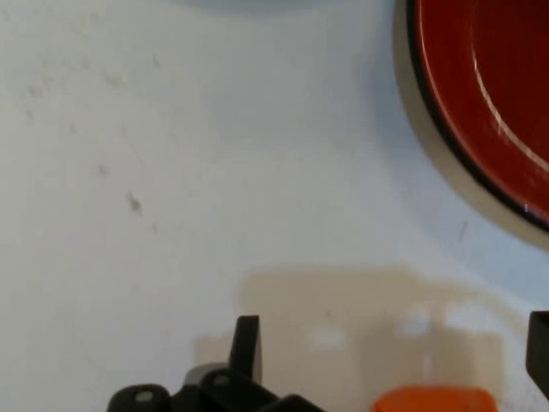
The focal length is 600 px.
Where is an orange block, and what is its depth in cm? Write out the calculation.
Pixel: (411, 406)
Opposite edges: (373, 407), (495, 407)
Size in the image = 495 - 373 = 122 px
Real size: about 5.7 cm
Depth = focal length * real size / size in the image = 600 * 5.7 / 122 = 28.0 cm
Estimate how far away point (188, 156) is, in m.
0.344
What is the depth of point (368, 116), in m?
0.323
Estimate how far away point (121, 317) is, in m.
0.348
